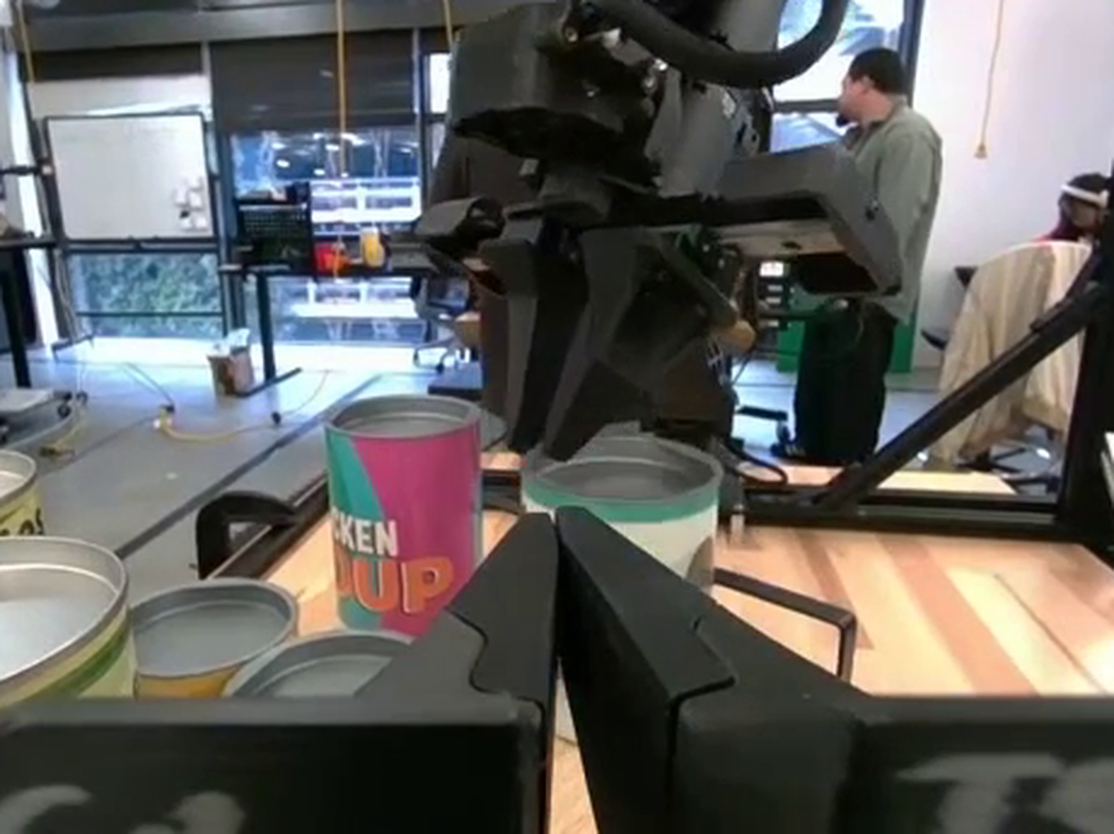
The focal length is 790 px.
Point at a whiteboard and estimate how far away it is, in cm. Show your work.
Pixel: (134, 182)
Edge pixels: (130, 118), (133, 236)
Apparent span = sqrt((133 - 130)^2 + (236 - 118)^2) = 118 px
Real span: about 71.9 cm
Depth = focal length * real span / apparent span = 790 * 71.9 / 118 = 481.4 cm
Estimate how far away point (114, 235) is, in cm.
495.7
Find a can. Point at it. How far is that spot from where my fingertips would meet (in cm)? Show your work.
Where the fingertips would meet: pixel (549, 543), depth: about 11.0 cm
Can: pixel (402, 438), depth: about 29.0 cm
Ahead = object depth - fingertip depth = 29.0 - 11.0 = 18.0 cm
Right of the fingertips: about -3.8 cm
Down from the fingertips: about -0.7 cm
Distance = sqrt(ahead^2 + right^2 + down^2) = sqrt(18.0^2 + (-3.8)^2 + (-0.7)^2) = 18.4 cm
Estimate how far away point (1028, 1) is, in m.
3.98
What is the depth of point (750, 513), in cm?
76.2
